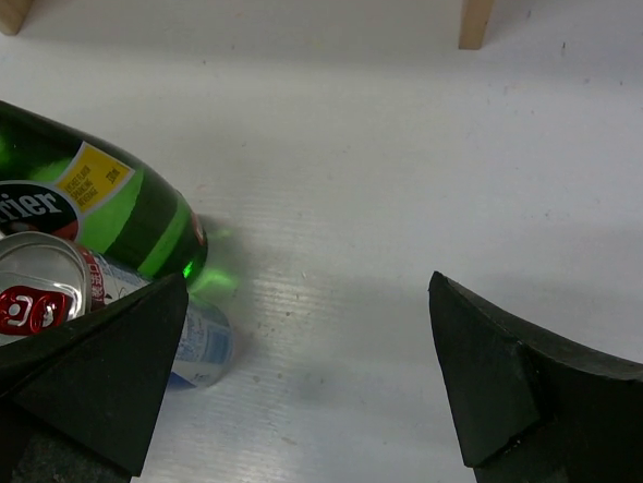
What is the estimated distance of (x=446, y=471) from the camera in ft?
0.72

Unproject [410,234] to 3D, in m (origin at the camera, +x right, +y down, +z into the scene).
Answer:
(0.054, -0.004, 0.260)

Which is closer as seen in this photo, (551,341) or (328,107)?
(551,341)

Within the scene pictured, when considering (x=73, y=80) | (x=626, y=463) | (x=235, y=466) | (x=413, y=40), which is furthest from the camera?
(x=73, y=80)

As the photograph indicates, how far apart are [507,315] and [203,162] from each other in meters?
0.24

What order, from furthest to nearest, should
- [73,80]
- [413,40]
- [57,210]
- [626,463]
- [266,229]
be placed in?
[73,80] → [413,40] → [266,229] → [57,210] → [626,463]

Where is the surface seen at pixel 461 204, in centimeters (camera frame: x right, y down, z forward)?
(8.5, -2.3, 26.1)

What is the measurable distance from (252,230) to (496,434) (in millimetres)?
207

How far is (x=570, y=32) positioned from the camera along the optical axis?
288 mm

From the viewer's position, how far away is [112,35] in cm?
34.8

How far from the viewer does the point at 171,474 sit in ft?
0.78

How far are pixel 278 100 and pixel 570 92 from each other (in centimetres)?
19.5

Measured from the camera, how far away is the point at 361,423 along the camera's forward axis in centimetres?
23.2

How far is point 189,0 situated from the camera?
34.8 cm

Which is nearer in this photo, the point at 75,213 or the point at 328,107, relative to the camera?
the point at 75,213

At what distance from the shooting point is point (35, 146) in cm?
15.3

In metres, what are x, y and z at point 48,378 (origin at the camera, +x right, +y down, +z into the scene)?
(-0.049, 0.025, 0.077)

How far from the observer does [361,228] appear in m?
0.27

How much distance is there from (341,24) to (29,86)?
0.26 m

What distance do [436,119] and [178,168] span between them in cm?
18.0

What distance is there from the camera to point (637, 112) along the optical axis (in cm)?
26.4

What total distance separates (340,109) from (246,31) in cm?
10.7

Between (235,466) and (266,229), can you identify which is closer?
(235,466)
